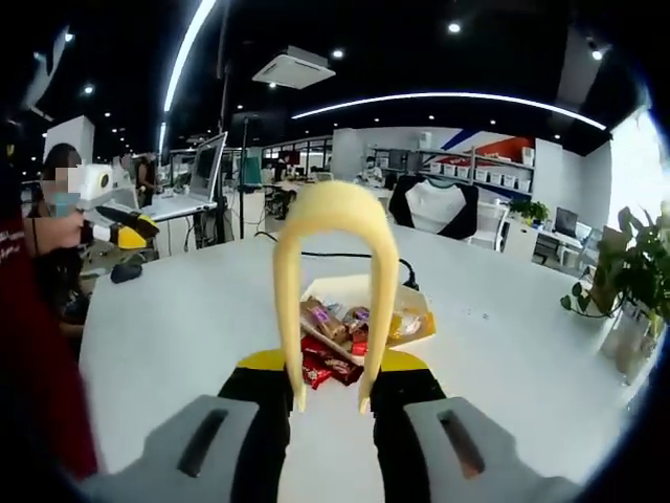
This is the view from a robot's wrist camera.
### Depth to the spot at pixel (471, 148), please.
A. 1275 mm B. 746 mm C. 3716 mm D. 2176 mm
C. 3716 mm

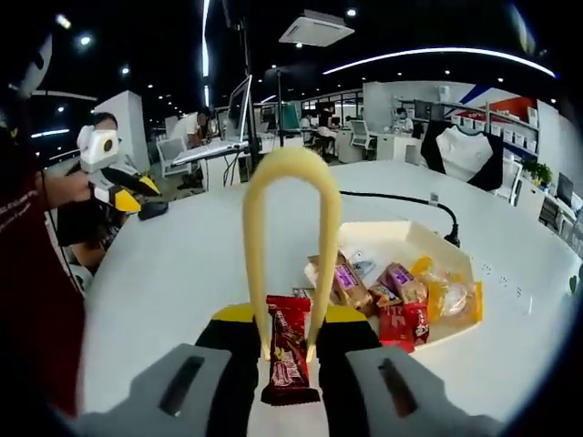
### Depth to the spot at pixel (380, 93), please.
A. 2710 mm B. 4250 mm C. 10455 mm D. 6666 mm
B. 4250 mm

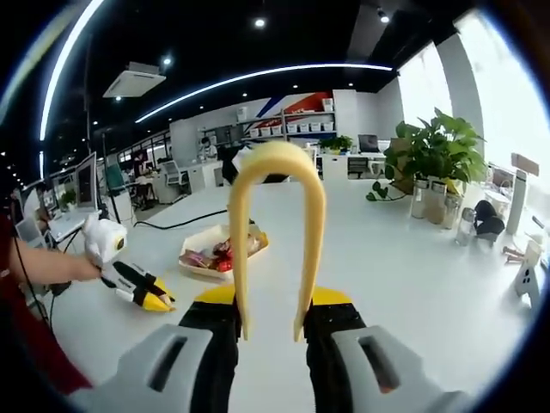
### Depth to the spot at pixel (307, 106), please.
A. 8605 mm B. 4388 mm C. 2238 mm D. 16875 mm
B. 4388 mm

